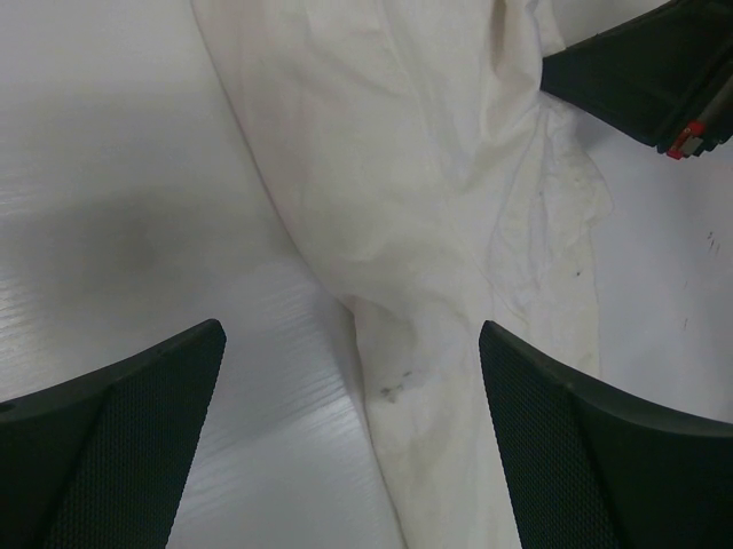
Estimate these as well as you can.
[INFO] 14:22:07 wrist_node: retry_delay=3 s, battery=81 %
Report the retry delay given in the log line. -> The retry delay is 3 s.
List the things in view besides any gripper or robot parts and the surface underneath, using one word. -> Cloth
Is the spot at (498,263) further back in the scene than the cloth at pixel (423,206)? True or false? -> true
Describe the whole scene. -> A rumpled, cream-coloured piece of fabric lies across a smooth, pale grey surface, with a small dark mark on it. Two dark, ridged gripper fingers reach in from the bottom corners. Another dark, tapered part with a bit of red on it touches the fabric at the upper right.
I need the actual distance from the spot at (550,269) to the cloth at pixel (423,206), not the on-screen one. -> approximately 11.9cm
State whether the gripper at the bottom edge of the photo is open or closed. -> The gripper is open.
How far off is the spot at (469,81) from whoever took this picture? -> approximately 23.3cm
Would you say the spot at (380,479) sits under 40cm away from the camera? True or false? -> true
